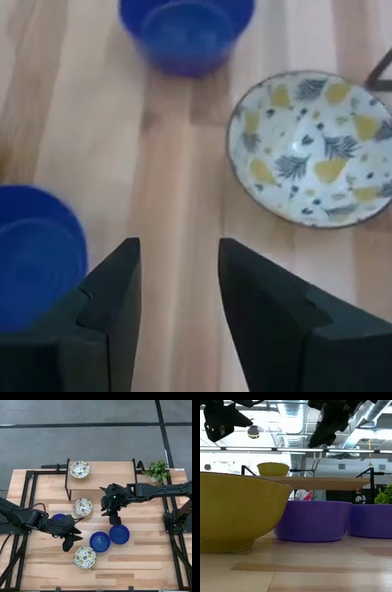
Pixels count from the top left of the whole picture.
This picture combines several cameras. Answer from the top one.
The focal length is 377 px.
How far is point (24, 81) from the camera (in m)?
0.36
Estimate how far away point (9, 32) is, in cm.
38.8
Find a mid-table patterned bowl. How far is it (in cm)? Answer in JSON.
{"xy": [318, 147], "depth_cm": 30.0}
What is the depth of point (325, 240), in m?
0.29
